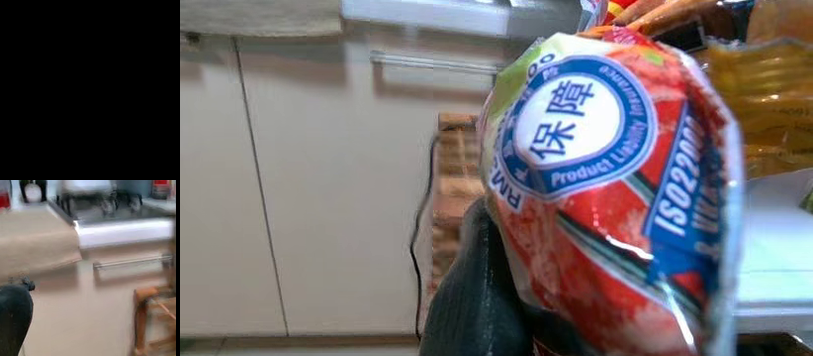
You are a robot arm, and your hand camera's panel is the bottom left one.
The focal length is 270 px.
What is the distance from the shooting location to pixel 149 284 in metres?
0.695

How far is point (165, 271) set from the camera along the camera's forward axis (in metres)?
0.690

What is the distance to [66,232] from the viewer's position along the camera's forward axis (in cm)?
58.1

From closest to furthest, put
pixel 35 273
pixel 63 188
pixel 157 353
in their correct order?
pixel 35 273
pixel 157 353
pixel 63 188

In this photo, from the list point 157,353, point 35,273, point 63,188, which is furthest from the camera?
point 63,188

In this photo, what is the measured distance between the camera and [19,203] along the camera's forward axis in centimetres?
98.9

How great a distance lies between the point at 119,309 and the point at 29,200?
0.515m

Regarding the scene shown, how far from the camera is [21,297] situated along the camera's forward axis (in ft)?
0.303

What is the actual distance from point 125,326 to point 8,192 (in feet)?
1.878

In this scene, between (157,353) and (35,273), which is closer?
(35,273)

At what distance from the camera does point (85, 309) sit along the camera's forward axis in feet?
2.193

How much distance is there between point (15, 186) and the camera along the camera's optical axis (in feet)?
3.398

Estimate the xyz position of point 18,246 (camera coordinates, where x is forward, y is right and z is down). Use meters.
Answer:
(0.541, -0.137, -0.043)

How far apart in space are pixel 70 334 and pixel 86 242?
0.786 ft

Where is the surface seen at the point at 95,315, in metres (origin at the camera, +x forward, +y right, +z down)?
(0.682, 0.017, 0.119)

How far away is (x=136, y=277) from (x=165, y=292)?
0.268 ft

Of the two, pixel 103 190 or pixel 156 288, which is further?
pixel 103 190

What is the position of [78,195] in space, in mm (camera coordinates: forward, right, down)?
(907, -33, -239)

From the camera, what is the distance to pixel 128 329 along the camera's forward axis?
0.730 metres

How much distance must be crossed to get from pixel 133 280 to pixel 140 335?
0.512ft

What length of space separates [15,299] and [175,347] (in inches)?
29.09

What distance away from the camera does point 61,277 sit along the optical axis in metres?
0.619
